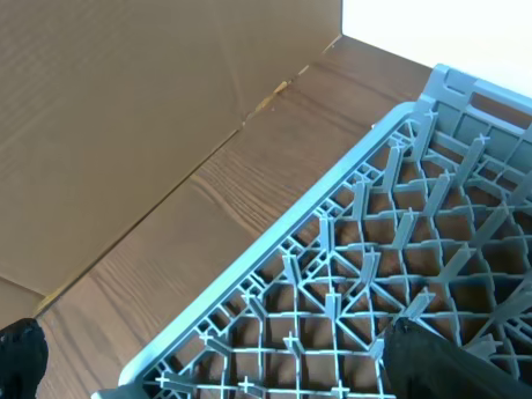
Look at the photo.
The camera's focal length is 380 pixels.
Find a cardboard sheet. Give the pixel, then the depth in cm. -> x=13, y=140, 35.1 centimetres
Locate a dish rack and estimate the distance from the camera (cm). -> x=394, y=278, 39.3 centimetres
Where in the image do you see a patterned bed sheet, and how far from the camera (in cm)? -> Not in this picture.
